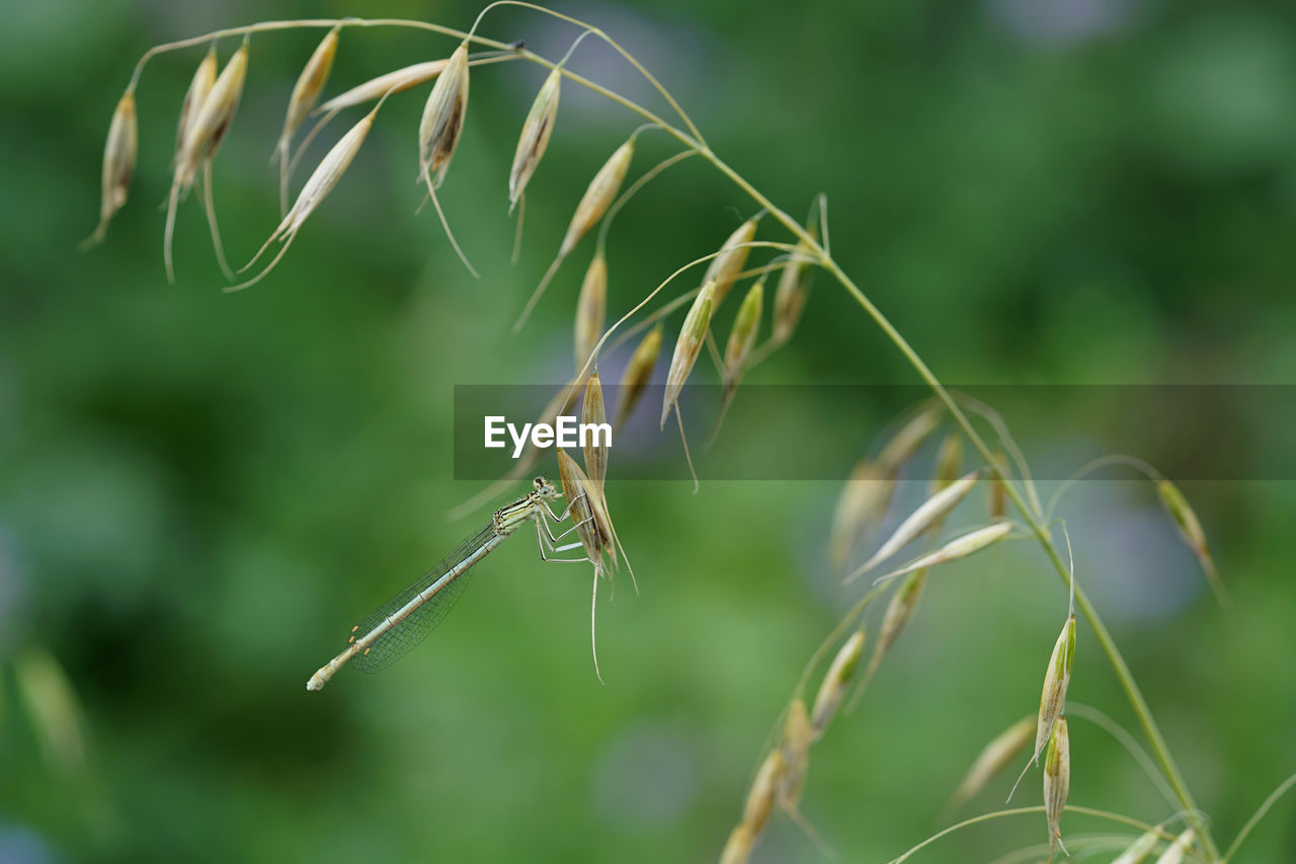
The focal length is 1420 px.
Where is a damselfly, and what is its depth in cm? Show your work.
Pixel: (446, 586)
Edge pixels: (306, 688), (560, 495)
Size in the image = sqrt((560 - 306)**2 + (688 - 495)**2) = 319 px
Physical size ~ 4.5 cm
Distance from the camera = focal length * physical size / size in the image = 1420 * 4.5 / 319 = 20.0 cm
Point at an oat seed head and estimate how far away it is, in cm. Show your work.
Pixel: (116, 165)
Edge pixels: (93, 245), (133, 91)
Size in the image = sqrt((133 - 93)**2 + (245 - 91)**2) = 159 px
Physical size ~ 1.9 cm
Distance from the camera = focal length * physical size / size in the image = 1420 * 1.9 / 159 = 17.0 cm
